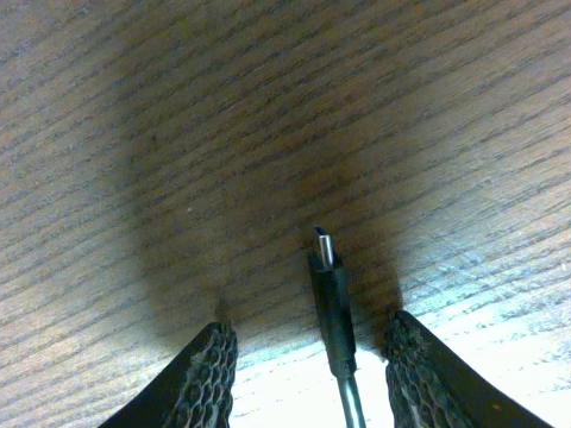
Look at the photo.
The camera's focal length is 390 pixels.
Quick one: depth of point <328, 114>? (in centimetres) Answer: 8.2 cm
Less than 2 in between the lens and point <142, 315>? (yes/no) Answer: No
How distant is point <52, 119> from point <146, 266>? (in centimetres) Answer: 3.9 cm
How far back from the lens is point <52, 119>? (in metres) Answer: 0.086 m
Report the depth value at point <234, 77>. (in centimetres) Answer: 8.1 cm
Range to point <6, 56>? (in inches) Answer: 3.3 in
